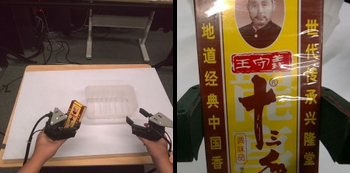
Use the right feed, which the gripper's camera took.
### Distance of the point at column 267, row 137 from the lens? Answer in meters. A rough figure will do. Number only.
0.08

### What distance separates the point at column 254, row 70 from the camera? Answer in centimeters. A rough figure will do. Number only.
7

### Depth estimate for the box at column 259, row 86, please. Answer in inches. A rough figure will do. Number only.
3

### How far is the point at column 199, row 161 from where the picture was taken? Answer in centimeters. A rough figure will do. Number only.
18

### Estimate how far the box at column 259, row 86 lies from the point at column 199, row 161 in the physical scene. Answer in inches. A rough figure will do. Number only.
6

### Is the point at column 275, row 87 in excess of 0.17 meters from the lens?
no

